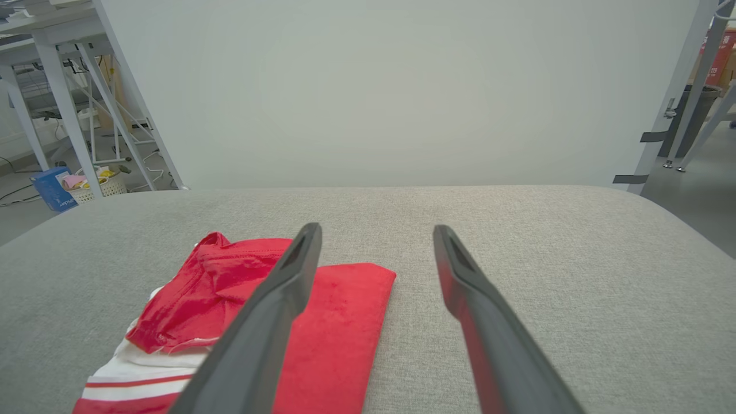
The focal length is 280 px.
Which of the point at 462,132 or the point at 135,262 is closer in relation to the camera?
the point at 135,262

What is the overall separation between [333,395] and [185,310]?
0.150m

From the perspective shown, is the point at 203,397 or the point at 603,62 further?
the point at 603,62

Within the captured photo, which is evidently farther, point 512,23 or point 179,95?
point 179,95

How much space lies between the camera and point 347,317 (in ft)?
0.739

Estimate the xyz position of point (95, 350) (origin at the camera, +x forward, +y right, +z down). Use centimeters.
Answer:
(24.9, -25.1, 13.5)

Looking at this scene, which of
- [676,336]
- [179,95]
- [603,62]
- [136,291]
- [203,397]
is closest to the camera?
[203,397]

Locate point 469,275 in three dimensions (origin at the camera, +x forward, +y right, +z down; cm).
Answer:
(8.1, 3.0, 2.0)

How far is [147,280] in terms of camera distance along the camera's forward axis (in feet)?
1.047

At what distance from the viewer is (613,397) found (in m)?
0.180

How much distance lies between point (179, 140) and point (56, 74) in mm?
638

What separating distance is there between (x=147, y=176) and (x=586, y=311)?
70.92 inches

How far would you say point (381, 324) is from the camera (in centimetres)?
22.7

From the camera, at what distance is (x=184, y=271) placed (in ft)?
0.883

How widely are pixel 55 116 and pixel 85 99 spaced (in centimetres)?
23.6

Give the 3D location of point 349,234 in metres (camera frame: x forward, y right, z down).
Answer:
(0.360, -0.021, 0.037)

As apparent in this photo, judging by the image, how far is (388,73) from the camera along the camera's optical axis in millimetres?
580

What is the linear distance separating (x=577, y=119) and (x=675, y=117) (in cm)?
19.4

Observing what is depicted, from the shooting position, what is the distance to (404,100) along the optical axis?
0.603 meters

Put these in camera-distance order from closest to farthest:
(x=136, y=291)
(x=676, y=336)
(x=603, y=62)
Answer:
1. (x=676, y=336)
2. (x=136, y=291)
3. (x=603, y=62)

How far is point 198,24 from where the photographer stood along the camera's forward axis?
604 mm

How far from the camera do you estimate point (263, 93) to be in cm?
66.0

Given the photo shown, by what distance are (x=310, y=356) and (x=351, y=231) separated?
0.180m
